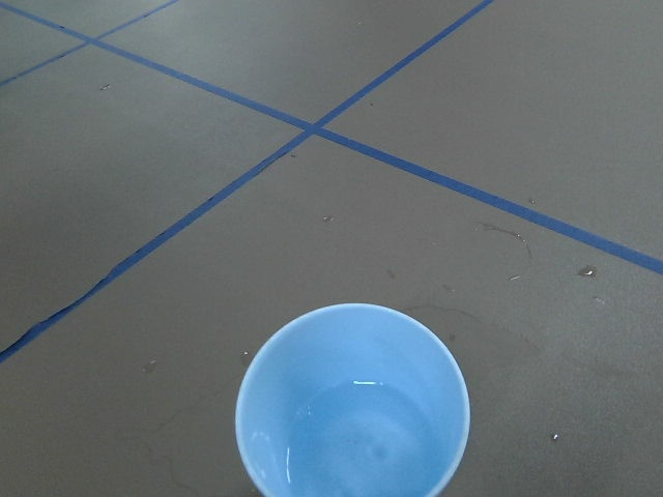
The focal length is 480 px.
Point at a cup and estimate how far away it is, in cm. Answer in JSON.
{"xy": [353, 403], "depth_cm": 21.5}
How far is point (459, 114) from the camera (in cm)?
40.4
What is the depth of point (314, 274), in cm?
30.5
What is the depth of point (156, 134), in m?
0.45
